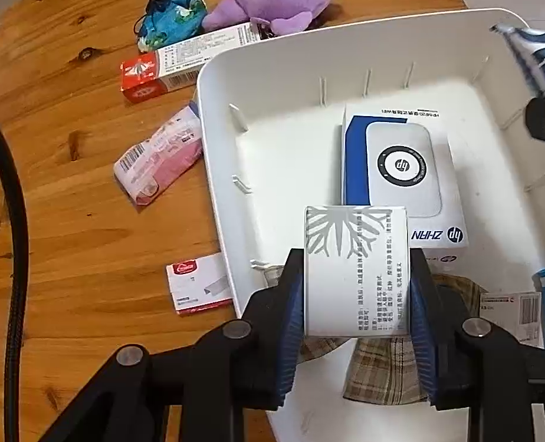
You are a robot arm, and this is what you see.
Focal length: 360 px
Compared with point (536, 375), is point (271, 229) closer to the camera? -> no
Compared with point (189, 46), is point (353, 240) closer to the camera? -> yes
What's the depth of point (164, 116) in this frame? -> Around 29.6 cm.
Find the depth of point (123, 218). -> Somewhere near 28.3 cm.
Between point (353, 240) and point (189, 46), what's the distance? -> They're about 25.3 cm apart.
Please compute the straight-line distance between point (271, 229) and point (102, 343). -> About 17.4 cm apart.
